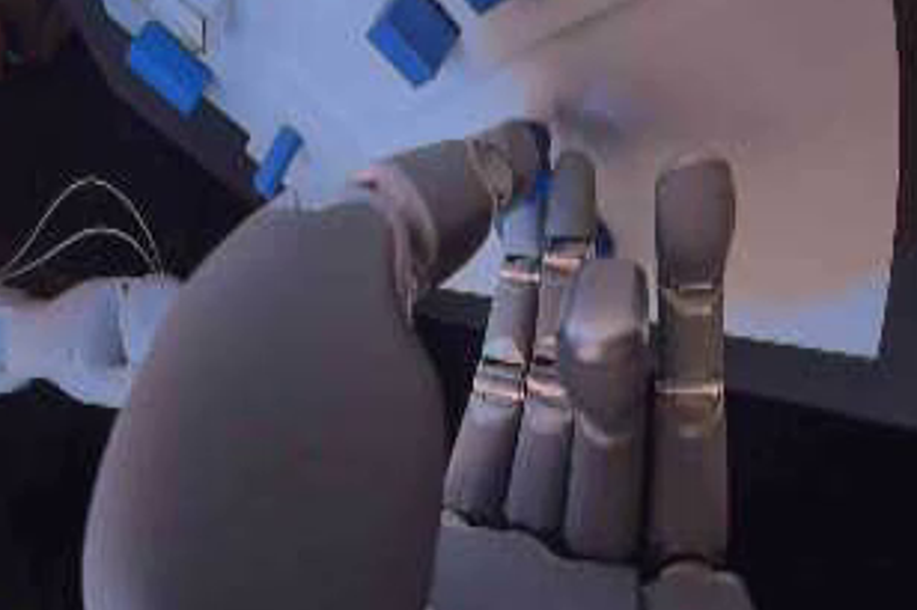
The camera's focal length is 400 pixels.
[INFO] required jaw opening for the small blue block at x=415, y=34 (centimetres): 2.1
